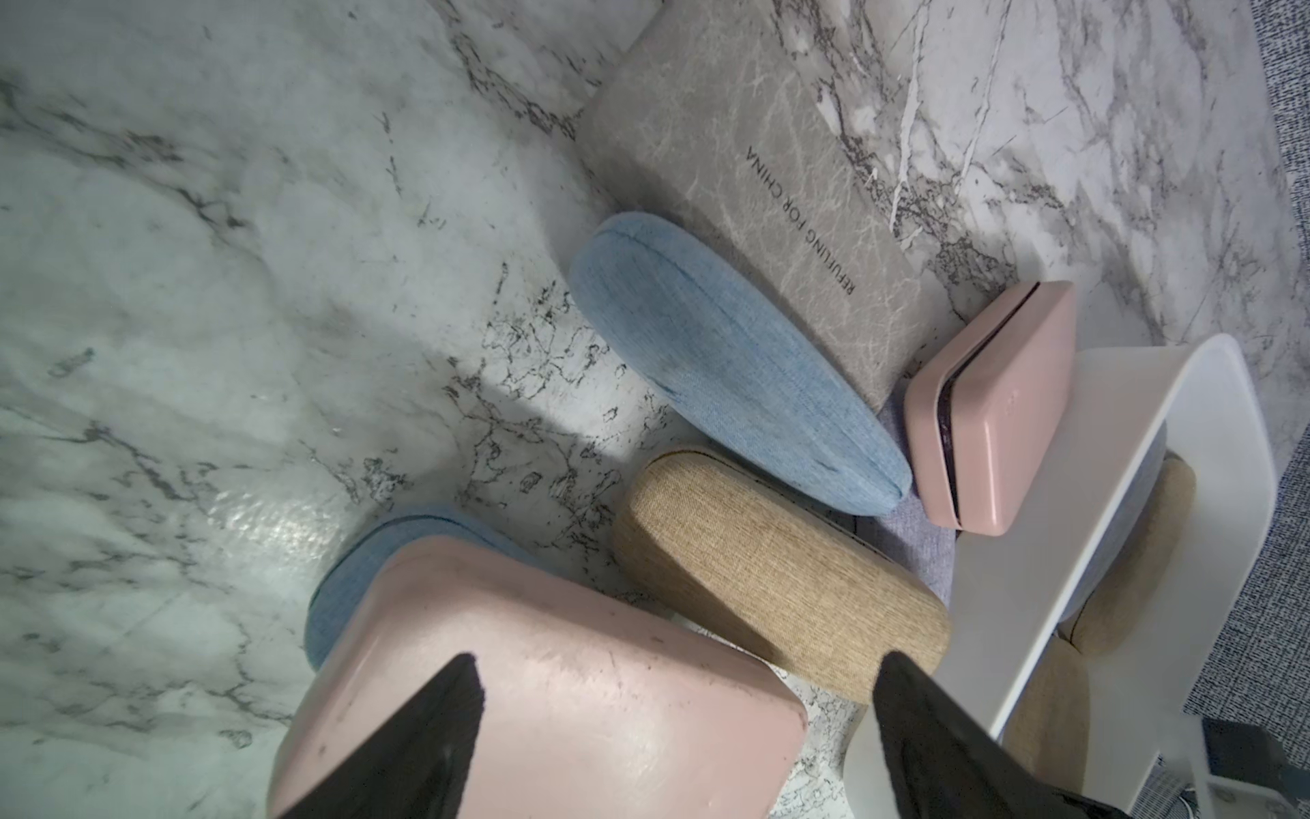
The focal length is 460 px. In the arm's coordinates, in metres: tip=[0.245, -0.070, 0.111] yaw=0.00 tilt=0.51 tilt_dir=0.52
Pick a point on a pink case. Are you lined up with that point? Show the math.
Pink case: at (989, 394)
Going straight down, the gripper lands at: (556, 496)
Error right in the picture ≈ 0.151 m
Error up in the picture ≈ 0.039 m
Picture right, in the arm's axes = (cos(yaw), sin(yaw)) = (cos(0.00), sin(0.00)) = (1.000, 0.000)
Picture up, in the arm's axes = (-sin(yaw), cos(yaw)) = (0.000, 1.000)
Move = error right * picture right + error up * picture up = 0.151 * (1.000, 0.000) + 0.039 * (0.000, 1.000) = (0.151, 0.039) m
New position = tip + move = (0.245, -0.070) + (0.151, 0.039) = (0.396, -0.031) m
Distance to move = sqrt(0.151^2 + 0.039^2) = 0.156 m
Lined up (within 0.02 m)? 0.156 >= 0.02, so no
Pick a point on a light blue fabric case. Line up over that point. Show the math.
Light blue fabric case: at (679, 314)
Going straight down, the gripper lands at: (556, 496)
Error right in the picture ≈ 0.027 m
Error up in the picture ≈ 0.068 m
Picture right, in the arm's axes = (cos(yaw), sin(yaw)) = (cos(0.00), sin(0.00)) = (1.000, 0.000)
Picture up, in the arm's axes = (-sin(yaw), cos(yaw)) = (0.000, 1.000)
Move = error right * picture right + error up * picture up = 0.027 * (1.000, 0.000) + 0.068 * (0.000, 1.000) = (0.027, 0.068) m
New position = tip + move = (0.245, -0.070) + (0.027, 0.068) = (0.272, -0.002) m
Distance to move = sqrt(0.027^2 + 0.068^2) = 0.073 m
Lined up already (within 0.02 m)? 0.073 >= 0.02, so no
